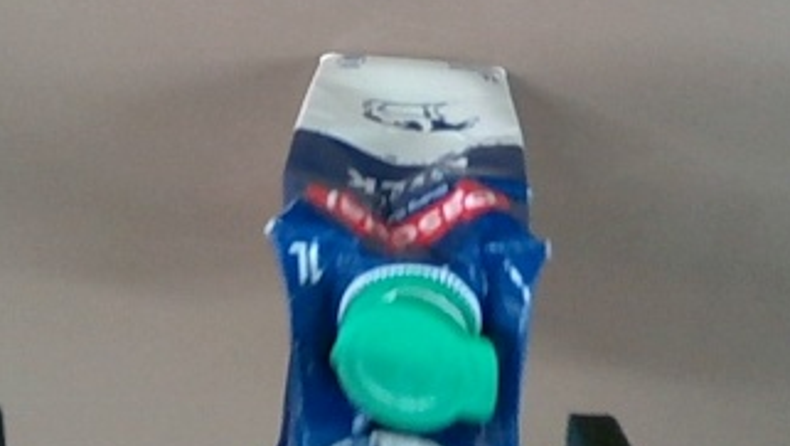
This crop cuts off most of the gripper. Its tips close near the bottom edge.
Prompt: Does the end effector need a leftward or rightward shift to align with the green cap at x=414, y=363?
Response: right

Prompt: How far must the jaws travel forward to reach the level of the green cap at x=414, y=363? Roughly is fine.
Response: around 4 cm

